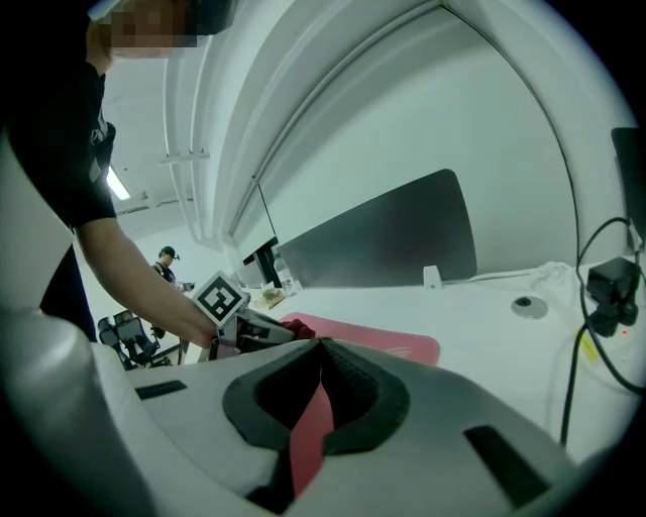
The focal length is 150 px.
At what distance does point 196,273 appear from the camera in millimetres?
2503

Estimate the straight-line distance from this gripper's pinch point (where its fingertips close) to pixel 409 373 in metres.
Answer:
0.068

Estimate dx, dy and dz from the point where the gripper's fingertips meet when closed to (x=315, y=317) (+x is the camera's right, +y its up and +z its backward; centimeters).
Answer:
(-1.6, -10.4, -31.5)

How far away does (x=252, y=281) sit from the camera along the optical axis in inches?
55.57

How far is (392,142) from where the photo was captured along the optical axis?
0.479 meters

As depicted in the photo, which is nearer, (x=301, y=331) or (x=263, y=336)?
(x=263, y=336)

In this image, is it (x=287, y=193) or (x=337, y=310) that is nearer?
(x=337, y=310)

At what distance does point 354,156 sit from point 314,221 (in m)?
0.454

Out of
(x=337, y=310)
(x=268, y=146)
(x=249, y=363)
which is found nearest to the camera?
(x=249, y=363)

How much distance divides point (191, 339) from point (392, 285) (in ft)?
1.553

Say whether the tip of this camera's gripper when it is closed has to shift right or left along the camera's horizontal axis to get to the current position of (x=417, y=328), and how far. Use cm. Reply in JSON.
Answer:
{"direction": "right", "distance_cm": 17.0}

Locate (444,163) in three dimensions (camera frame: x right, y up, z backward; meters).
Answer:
(0.412, 0.338, -0.385)

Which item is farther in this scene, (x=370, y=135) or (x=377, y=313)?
(x=370, y=135)

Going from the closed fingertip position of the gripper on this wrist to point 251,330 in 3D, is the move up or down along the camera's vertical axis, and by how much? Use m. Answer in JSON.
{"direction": "down", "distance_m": 0.062}

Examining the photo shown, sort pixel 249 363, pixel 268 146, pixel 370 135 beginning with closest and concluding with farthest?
pixel 249 363 → pixel 370 135 → pixel 268 146

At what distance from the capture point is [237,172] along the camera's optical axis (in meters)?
1.153

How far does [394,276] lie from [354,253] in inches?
5.28

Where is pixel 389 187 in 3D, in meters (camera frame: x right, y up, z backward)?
(0.266, 0.305, -0.558)

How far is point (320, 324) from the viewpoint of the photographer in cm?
37.3

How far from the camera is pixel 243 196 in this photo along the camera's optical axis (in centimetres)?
160.0

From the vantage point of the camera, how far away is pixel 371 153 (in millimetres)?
554

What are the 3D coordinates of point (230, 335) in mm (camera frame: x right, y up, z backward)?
(-143, -113, -202)

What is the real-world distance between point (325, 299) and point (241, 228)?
208.8 cm

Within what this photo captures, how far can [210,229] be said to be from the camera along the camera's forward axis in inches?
101.72

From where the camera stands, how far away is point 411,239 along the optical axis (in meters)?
0.330

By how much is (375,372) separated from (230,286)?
229 mm

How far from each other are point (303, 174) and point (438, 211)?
835 millimetres
